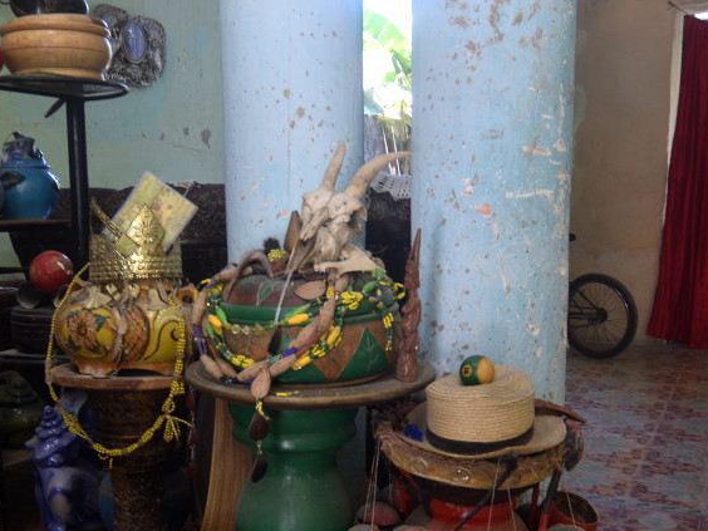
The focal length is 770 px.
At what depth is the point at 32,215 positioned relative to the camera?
2.76 m

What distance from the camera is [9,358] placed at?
2396 mm

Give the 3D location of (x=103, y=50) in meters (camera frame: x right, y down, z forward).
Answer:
(-0.75, -0.63, 2.39)

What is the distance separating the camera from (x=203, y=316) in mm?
1789

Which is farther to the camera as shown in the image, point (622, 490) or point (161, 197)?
point (622, 490)

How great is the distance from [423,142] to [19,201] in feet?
4.71

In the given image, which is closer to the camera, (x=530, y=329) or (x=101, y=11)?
(x=530, y=329)

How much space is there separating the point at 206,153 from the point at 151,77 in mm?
916

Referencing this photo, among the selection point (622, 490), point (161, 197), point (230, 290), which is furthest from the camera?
point (622, 490)

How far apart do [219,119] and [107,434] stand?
5875mm

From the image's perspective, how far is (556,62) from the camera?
2.20 m

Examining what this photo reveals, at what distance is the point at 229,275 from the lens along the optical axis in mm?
1858

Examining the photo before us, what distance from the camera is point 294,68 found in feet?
7.38

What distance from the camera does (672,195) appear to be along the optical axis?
6.03 metres

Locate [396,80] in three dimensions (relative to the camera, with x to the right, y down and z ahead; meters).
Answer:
(0.58, -2.47, 10.71)

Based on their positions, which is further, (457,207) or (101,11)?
(101,11)

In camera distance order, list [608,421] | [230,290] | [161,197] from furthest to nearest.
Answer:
[608,421], [161,197], [230,290]

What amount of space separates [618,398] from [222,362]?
3294mm

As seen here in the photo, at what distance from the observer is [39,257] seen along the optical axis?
7.80 ft

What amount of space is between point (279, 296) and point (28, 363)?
105cm

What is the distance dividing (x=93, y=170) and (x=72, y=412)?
4.33m

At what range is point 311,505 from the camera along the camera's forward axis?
177 centimetres

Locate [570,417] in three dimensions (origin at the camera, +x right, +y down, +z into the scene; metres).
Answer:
(0.54, 0.38, 1.90)
